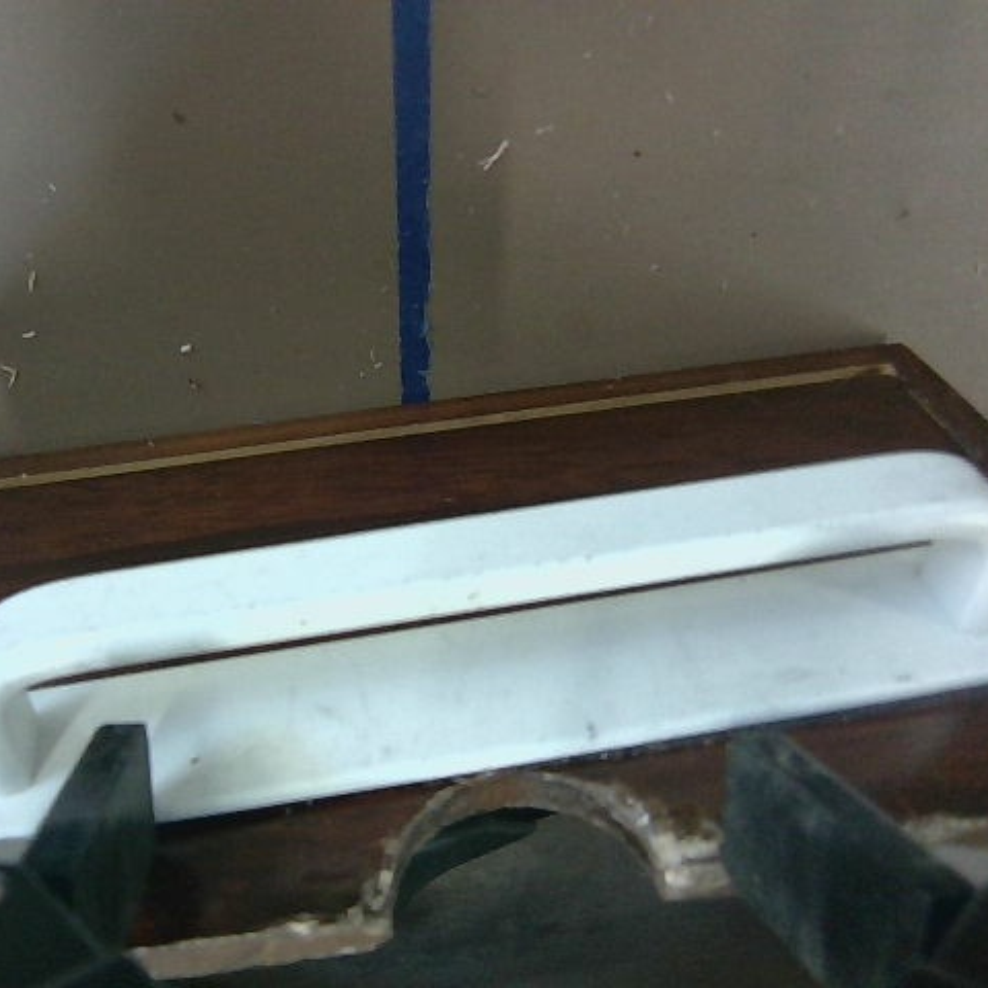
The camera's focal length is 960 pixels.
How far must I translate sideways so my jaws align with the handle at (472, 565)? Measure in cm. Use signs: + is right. 0.5
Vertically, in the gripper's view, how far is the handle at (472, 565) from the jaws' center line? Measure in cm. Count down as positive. -2.8
